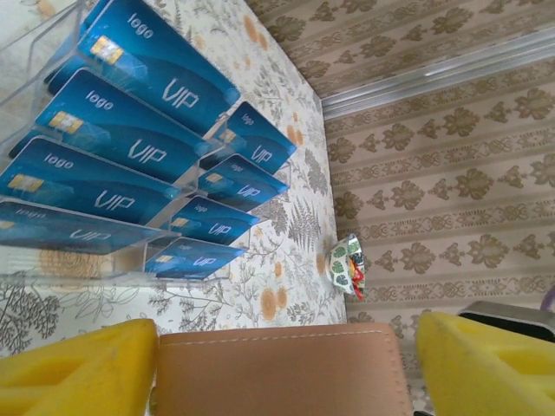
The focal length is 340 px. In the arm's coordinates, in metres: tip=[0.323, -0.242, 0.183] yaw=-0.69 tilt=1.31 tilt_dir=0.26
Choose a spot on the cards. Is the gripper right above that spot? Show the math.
Cards: pixel (131, 152)
Going straight down, the gripper lands at: (286, 332)
Gap right in the image ≈ 0.008 m, ignoring height (the point only appears left of the landing spot because of the viewpoint)
Gap up in the image ≈ 0.094 m
Image right, in the arm's axes = (cos(yaw), sin(yaw)) = (cos(-0.69), sin(-0.69)) = (0.771, -0.637)
Image up, in the arm's axes = (-sin(yaw), cos(yaw)) = (0.637, 0.771)
Move = gap right * image right + gap up * image up = 0.008 * (0.771, -0.637) + 0.094 * (0.637, 0.771) = (0.066, 0.067) m
New position = tip + move = (0.323, -0.242) + (0.066, 0.067) = (0.389, -0.175) m
Length of the move = sqrt(0.066^2 + 0.067^2) = 0.094 m
Lined up (within 0.02 m)? 0.094 >= 0.02, so no
